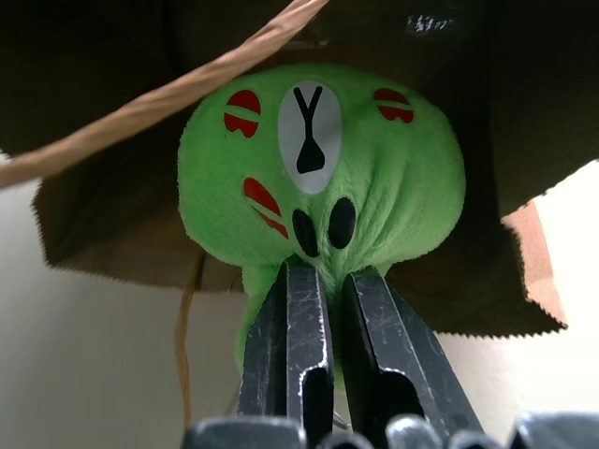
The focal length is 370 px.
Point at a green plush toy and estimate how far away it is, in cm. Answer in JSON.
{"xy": [328, 164], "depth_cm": 8.6}
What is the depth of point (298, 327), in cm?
6.4
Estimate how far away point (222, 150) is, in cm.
9.5
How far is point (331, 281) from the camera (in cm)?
8.1
